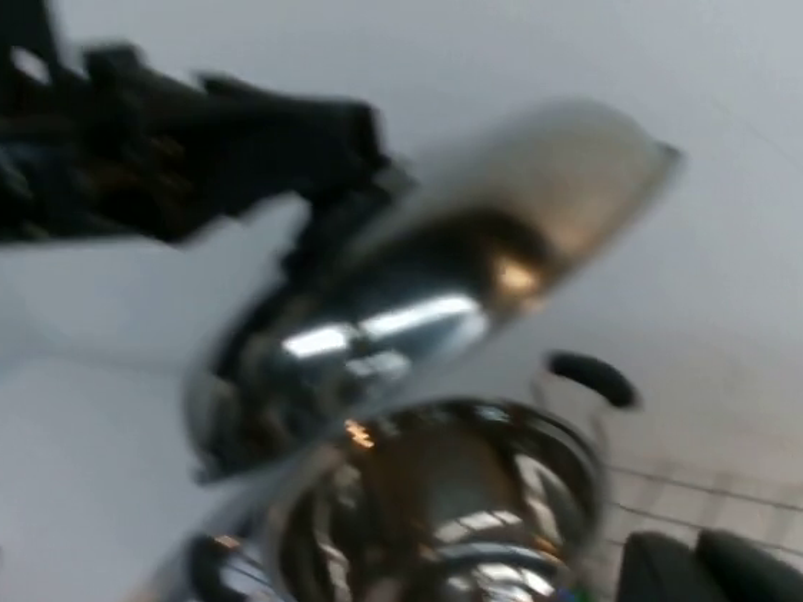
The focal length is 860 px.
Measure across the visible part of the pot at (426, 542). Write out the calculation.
Real size ≈ 21.4 cm
Edges: (259, 542), (593, 542)
Size in pixels = 593 − 259 = 334 px
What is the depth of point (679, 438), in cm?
70.7
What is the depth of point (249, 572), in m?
0.730
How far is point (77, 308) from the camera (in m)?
1.153
